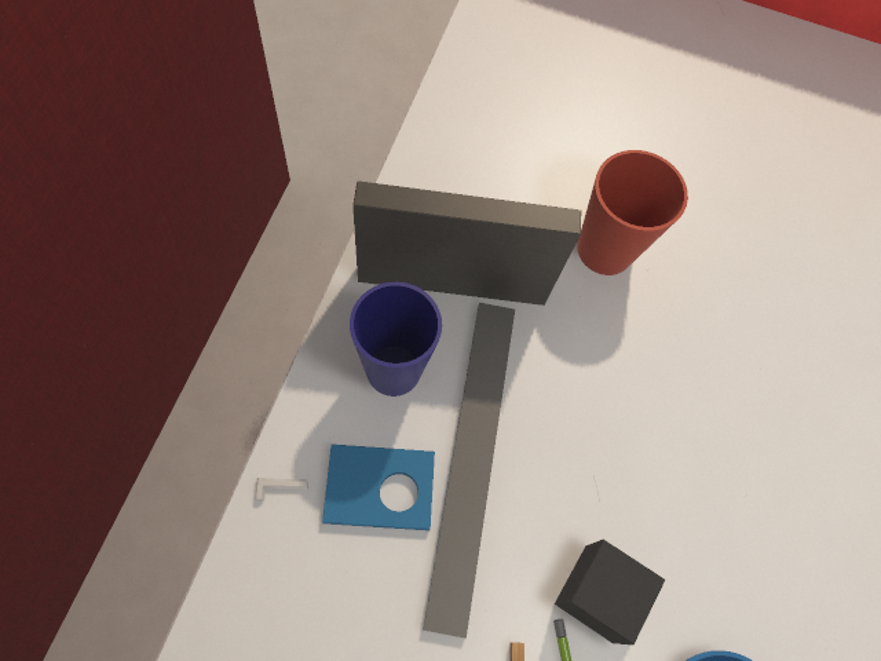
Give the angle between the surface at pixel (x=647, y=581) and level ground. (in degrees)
0
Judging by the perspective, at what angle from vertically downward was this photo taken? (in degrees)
22
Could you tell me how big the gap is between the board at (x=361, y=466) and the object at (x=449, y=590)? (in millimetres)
8
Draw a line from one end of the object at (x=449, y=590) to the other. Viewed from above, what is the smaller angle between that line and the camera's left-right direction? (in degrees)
80
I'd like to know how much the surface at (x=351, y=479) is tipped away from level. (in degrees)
0
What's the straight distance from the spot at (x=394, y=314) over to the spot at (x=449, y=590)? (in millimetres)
209
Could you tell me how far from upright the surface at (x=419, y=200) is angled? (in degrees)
90
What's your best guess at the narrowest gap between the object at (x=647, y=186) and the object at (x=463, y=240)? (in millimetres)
32
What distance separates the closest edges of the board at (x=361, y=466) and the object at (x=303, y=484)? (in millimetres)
15
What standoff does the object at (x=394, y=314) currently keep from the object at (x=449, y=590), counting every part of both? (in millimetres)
37
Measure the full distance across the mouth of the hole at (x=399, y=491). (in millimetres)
30
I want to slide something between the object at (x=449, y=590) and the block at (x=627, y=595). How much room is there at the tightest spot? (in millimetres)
62
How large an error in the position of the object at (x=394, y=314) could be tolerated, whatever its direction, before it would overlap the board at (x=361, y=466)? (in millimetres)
44
